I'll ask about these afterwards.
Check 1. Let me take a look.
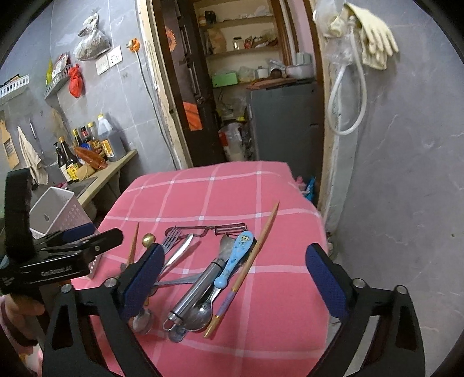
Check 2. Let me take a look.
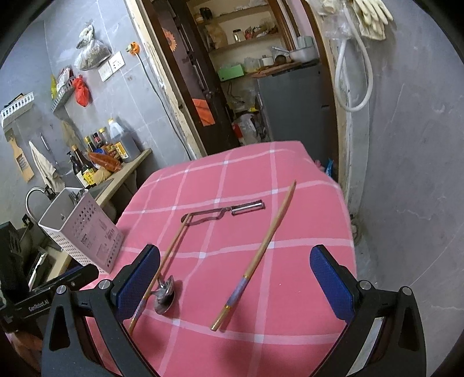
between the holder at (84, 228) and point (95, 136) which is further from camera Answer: Point (95, 136)
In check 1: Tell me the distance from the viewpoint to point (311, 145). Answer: About 108.0 centimetres
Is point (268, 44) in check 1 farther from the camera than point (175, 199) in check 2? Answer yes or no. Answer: Yes
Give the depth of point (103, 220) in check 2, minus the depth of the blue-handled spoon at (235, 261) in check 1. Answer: 7.6 centimetres
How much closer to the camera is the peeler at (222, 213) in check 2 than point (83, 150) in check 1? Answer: 30.0 centimetres
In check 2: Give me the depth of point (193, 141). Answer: About 80.7 centimetres
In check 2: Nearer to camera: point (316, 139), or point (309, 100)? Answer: Point (309, 100)
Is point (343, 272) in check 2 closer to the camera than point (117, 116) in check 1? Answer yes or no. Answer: Yes
